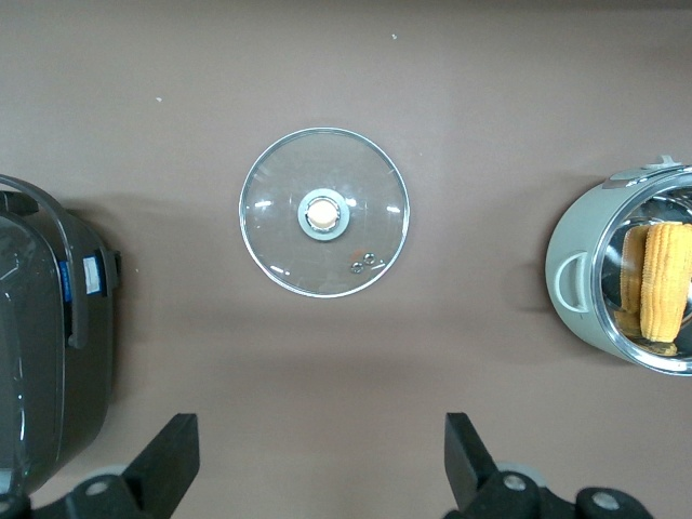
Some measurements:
Q: Does a 49cm opening suffice to grasp the lid located at (325,199) across its width?
A. Yes
B. No
A: A
Q: Depth to the corn located at (666,275), please.
A. 110cm
B. 50cm
C. 241cm
A: B
